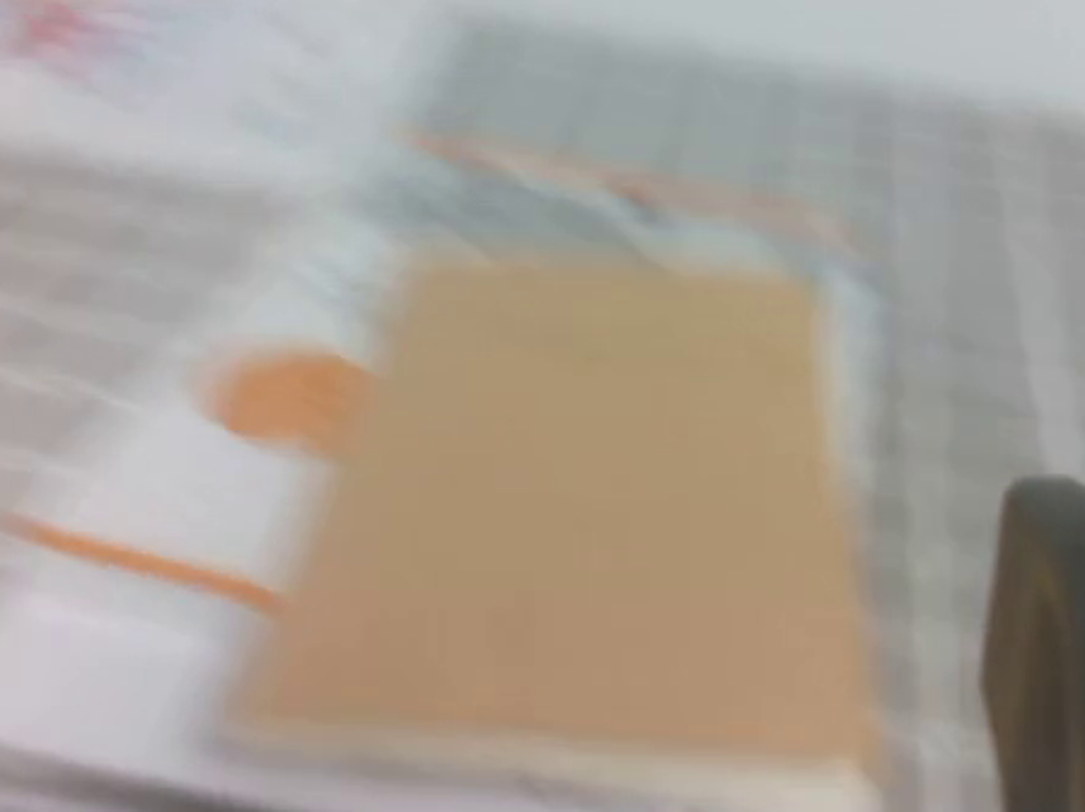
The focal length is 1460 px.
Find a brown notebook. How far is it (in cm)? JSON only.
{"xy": [576, 571], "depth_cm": 35.6}
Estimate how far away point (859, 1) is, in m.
0.731
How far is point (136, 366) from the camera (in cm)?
48.9
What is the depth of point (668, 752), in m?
0.312
